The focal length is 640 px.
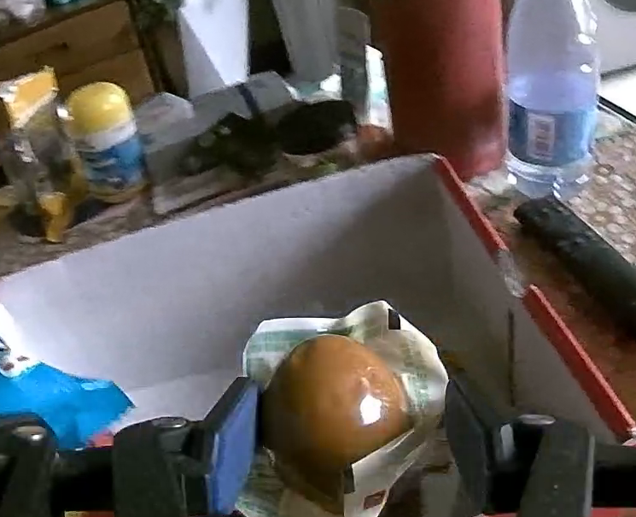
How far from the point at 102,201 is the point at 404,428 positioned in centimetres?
52.0

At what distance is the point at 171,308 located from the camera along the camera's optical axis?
36.7 centimetres

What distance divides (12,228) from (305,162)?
1.137 ft

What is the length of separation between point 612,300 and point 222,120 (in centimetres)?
39.3

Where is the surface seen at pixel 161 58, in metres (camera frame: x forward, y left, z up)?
(1.732, 0.451, 0.566)

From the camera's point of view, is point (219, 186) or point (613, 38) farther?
point (613, 38)

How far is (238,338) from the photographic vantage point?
38.5cm

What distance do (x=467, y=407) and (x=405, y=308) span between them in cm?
28.0

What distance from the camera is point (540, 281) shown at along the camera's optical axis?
1.301 ft

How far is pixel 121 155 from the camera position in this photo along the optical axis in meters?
0.562

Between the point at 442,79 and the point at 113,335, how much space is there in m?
0.292

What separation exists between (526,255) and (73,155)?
44.2cm

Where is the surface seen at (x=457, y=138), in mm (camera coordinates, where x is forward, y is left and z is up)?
(481, -107, 92)

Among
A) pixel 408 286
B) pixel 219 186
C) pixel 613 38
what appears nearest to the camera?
pixel 408 286

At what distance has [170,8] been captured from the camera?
1.538 m

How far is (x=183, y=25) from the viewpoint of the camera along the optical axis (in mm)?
1588

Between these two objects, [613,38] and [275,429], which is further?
[613,38]

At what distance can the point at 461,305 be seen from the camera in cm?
37.5

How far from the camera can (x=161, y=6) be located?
60.36 inches

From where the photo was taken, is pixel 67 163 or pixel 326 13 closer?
pixel 67 163

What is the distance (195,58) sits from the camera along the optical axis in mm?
1678

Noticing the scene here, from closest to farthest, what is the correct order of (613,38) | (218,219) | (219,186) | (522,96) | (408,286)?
(218,219) < (408,286) < (522,96) < (219,186) < (613,38)

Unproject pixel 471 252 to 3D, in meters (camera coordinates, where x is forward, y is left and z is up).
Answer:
(0.313, -0.076, 0.003)
